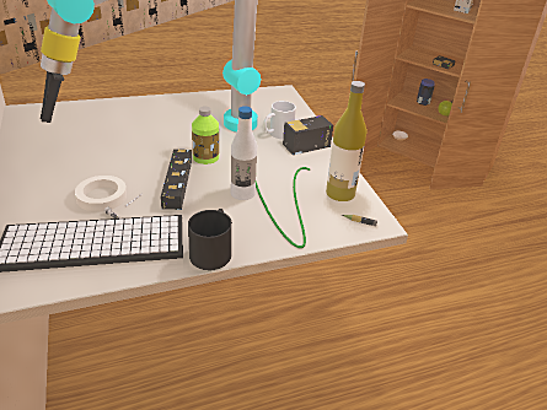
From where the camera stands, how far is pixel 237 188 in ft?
4.068

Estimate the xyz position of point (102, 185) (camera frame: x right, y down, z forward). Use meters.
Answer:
(-0.406, -0.047, 1.267)

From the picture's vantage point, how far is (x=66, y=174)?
51.30 inches

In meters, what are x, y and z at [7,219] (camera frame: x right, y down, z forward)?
(-0.570, 0.028, 1.164)

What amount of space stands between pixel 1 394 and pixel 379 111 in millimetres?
2135

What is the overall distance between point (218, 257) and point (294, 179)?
0.361 metres

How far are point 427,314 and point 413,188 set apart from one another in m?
0.830

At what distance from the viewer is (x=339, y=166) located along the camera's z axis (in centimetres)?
121.7

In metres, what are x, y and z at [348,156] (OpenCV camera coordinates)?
(0.176, -0.114, 1.195)

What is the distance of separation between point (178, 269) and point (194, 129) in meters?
0.408

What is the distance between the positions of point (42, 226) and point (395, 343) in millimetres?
1238

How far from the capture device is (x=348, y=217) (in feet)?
3.985

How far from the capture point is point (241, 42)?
1.366 meters

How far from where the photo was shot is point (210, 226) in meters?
1.108

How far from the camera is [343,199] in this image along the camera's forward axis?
1272mm

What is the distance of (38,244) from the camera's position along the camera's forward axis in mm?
1081

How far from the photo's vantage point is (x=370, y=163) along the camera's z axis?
9.027ft
